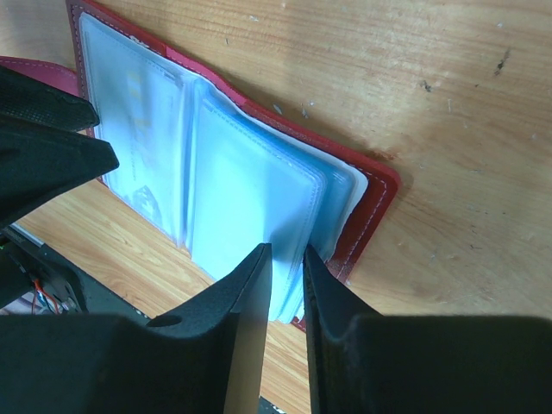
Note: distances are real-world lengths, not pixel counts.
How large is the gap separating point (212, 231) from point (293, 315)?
0.177 feet

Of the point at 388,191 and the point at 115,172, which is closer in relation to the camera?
the point at 388,191

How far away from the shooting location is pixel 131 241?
25.5cm

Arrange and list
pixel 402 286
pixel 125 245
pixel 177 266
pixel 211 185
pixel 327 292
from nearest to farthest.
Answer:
pixel 327 292 → pixel 402 286 → pixel 211 185 → pixel 177 266 → pixel 125 245

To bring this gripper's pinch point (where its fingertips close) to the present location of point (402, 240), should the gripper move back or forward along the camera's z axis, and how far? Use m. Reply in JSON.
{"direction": "back", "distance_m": 0.023}

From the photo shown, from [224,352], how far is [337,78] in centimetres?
8.5

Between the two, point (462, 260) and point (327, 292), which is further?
point (462, 260)

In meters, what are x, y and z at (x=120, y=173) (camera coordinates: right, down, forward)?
(-0.082, -0.018, 0.200)

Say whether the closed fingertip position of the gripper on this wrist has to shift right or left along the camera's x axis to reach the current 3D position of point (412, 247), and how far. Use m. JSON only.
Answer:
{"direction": "right", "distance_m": 0.043}

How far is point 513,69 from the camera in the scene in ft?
0.275

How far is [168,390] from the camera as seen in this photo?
0.152 ft

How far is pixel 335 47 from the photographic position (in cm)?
10.7

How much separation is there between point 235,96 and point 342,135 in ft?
0.138

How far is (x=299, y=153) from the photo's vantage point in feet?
0.403

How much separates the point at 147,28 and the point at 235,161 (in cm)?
6.4

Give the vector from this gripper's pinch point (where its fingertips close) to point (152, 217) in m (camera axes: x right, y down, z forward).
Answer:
(-0.070, -0.013, 0.054)

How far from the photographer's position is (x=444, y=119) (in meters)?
0.099

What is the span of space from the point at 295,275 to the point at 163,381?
10.9 cm

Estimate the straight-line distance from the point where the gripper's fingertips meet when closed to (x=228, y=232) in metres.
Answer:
0.030

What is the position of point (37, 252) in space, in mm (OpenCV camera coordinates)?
(-232, 44, 375)

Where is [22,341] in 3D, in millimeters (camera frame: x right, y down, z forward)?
(-22, 12, 34)

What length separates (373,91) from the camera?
0.350 feet

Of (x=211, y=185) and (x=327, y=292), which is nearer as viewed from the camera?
(x=327, y=292)

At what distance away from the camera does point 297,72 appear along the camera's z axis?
0.387ft

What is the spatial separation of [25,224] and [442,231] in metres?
0.391

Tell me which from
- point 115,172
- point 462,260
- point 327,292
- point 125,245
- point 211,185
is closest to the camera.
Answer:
point 327,292

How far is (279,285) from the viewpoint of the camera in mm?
160
